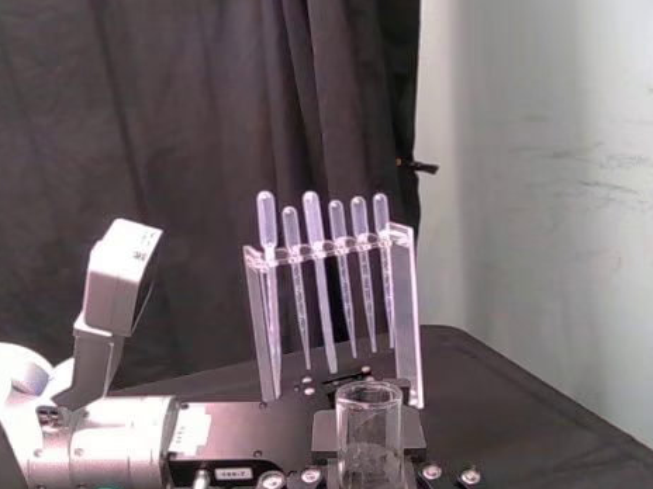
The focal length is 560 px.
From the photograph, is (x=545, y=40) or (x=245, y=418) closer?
(x=245, y=418)

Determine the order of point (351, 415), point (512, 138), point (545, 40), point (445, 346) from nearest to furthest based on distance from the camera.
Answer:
point (351, 415), point (445, 346), point (545, 40), point (512, 138)

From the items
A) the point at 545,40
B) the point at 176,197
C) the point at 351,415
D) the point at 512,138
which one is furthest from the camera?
the point at 176,197

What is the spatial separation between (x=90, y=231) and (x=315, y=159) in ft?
1.700

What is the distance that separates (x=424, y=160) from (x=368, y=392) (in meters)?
1.311

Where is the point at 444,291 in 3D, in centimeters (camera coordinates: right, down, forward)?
(30.8, 12.3, 145.3)

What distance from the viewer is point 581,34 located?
0.838 meters

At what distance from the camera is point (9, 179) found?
1.116m

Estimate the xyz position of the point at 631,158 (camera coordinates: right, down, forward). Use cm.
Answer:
(44.3, -12.6, 79.2)

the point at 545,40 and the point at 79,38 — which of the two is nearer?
the point at 545,40

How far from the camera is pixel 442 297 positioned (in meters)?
1.467

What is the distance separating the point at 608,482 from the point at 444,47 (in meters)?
1.021

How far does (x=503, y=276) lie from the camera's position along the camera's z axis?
3.853 feet

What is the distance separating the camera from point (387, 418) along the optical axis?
14.8 centimetres

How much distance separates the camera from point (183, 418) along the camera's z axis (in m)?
0.345

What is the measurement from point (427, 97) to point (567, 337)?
663 mm

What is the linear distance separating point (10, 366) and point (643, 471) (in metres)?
0.482

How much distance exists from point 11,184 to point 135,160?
0.829 ft

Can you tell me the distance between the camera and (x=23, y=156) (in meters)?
1.109

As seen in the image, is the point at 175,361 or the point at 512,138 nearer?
the point at 512,138

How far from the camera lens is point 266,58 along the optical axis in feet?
3.246

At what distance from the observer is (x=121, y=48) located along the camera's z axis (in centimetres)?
107.9

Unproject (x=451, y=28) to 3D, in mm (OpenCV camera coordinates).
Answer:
(272, -472, 1192)
